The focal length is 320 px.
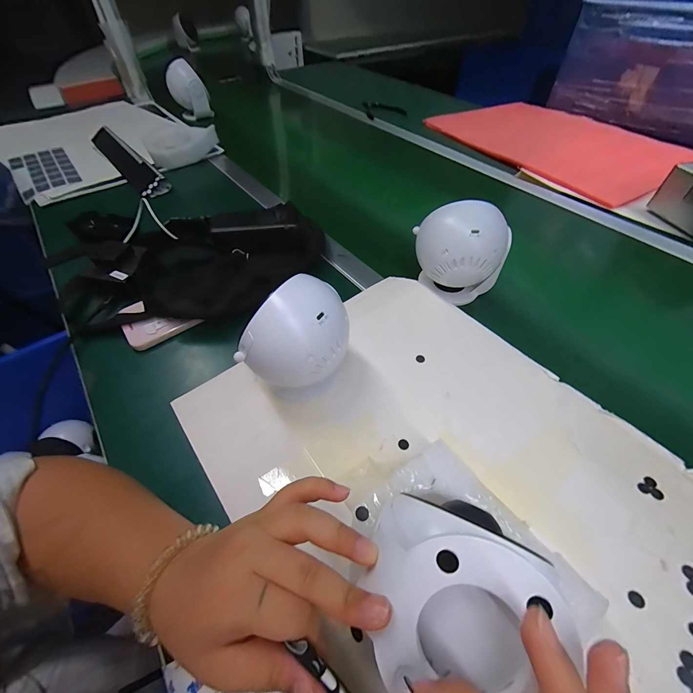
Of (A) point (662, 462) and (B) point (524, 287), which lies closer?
(A) point (662, 462)

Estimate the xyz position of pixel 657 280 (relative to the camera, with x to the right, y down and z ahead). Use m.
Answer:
(1.002, -0.211, 1.028)

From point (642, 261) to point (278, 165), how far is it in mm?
1299

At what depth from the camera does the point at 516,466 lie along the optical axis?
300 millimetres

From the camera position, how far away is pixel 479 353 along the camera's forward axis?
37.5cm

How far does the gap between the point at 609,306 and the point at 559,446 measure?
113.6cm

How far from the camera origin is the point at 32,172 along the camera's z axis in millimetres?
700

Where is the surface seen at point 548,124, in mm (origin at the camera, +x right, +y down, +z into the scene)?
(547, -601, 863)

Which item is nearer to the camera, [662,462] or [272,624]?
[272,624]

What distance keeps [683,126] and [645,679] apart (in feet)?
3.62

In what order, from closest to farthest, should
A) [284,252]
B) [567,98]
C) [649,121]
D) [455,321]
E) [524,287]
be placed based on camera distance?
[455,321], [284,252], [649,121], [567,98], [524,287]

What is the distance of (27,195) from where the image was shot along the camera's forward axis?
619mm

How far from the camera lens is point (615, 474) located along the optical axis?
0.967 ft

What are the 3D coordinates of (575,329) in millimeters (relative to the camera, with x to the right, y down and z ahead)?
(884, -65, 1232)

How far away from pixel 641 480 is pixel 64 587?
466mm

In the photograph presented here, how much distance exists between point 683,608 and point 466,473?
0.580ft

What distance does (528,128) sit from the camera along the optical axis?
87.0cm

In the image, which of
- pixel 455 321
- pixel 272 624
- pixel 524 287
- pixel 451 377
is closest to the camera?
pixel 272 624

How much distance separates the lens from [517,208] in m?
1.11

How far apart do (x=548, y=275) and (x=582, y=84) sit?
0.58 meters

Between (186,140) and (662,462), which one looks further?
(186,140)

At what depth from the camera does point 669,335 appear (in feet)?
3.41

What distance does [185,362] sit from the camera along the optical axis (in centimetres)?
38.3
